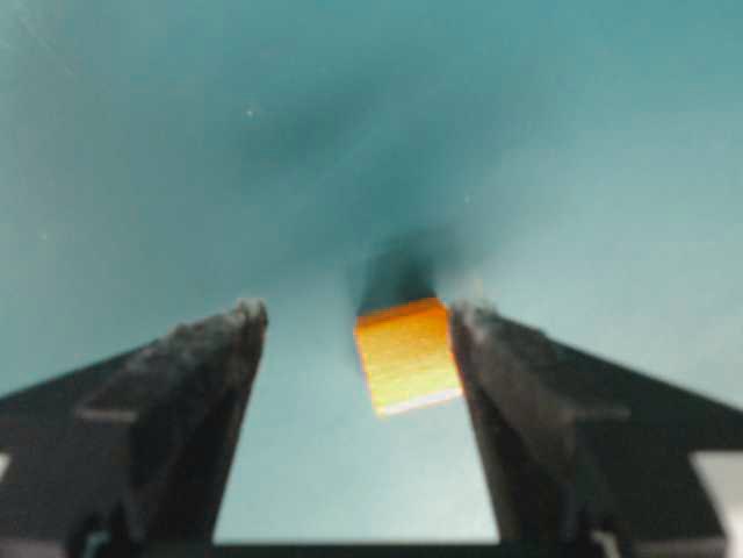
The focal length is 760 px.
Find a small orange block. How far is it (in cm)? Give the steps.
Pixel: (401, 340)
Endpoints: (396, 307), (422, 406)
Size in the image = sqrt((422 - 396)**2 + (406 - 307)**2) = 102 px
Actual size ~ 2.9 cm
Distance = focal length * actual size / size in the image = 760 * 2.9 / 102 = 21.6 cm
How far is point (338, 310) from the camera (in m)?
0.225
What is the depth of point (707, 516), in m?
0.078
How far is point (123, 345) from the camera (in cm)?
22.7
